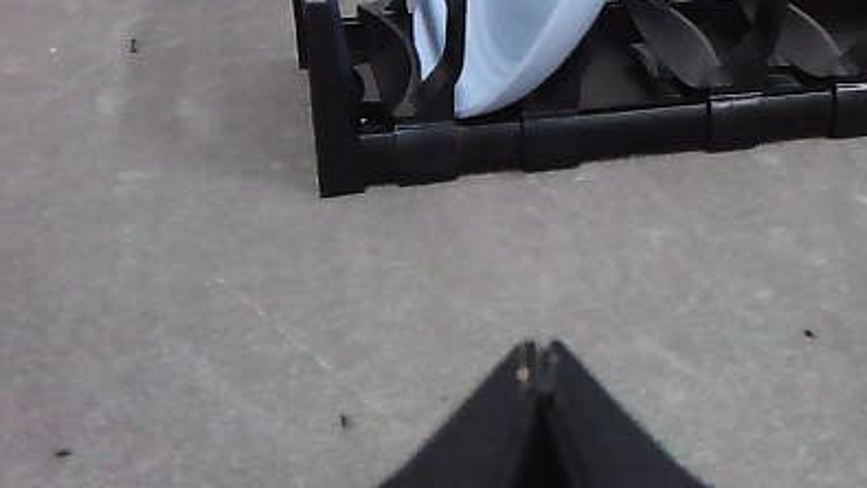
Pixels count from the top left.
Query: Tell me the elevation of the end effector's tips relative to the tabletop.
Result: Around 0.118 m
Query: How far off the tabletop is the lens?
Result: Around 0.213 m
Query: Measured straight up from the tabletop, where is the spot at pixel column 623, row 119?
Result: Around 0.017 m
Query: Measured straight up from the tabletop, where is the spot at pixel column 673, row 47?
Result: Around 0.022 m
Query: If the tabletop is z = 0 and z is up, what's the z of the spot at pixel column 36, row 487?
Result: Around 0.000 m
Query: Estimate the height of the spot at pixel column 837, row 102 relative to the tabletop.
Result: Around 0.017 m
